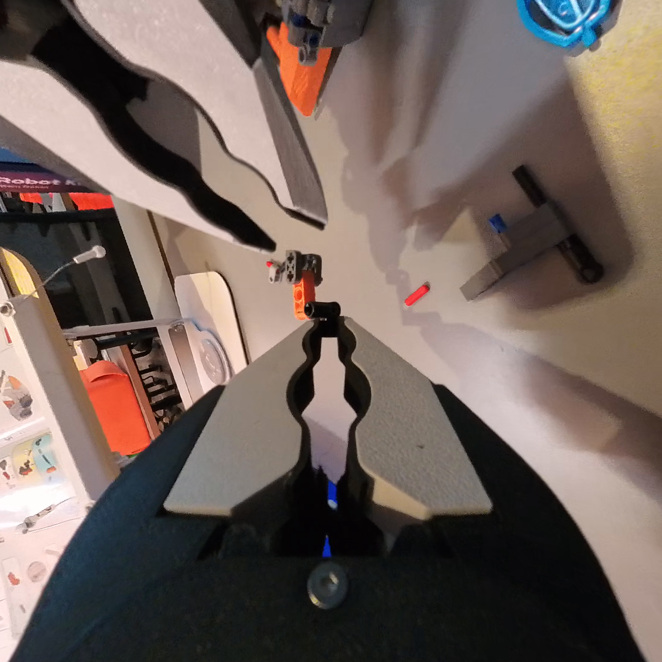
Which is closest to the camera between the surface at x=360, y=5 and the surface at x=157, y=268? -> the surface at x=360, y=5
whether the surface at x=79, y=381 is farther from the viewer than the surface at x=472, y=421
Answer yes or no. -> yes
Estimate the distance from the camera to the surface at x=275, y=29. -> about 18.3 centimetres
Find the depth of the surface at x=57, y=421. -> about 28.5 centimetres
Estimate depth: the surface at x=331, y=174. -> about 21.8 centimetres
